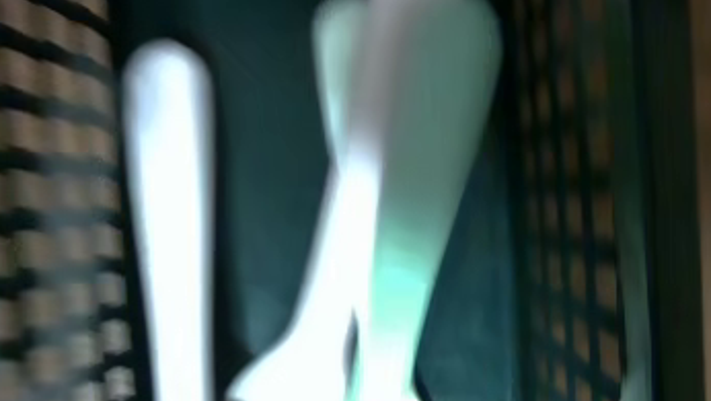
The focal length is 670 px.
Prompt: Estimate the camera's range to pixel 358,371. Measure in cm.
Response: Approximately 17.9 centimetres.

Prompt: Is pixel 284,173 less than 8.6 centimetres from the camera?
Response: No.

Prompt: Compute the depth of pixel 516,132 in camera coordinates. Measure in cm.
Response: Approximately 17.5 centimetres.

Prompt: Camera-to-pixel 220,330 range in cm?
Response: Approximately 18.4 centimetres.

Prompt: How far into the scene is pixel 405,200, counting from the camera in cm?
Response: Approximately 17.7 centimetres.

